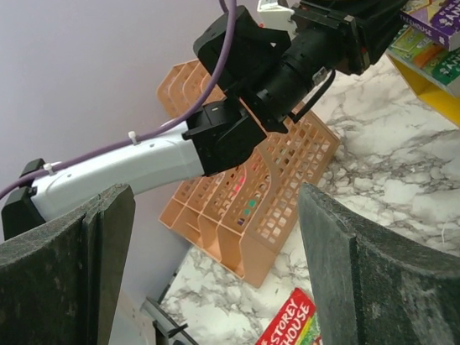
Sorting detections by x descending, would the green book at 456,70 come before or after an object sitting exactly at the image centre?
Before.

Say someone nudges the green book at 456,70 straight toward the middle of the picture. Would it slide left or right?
Left.

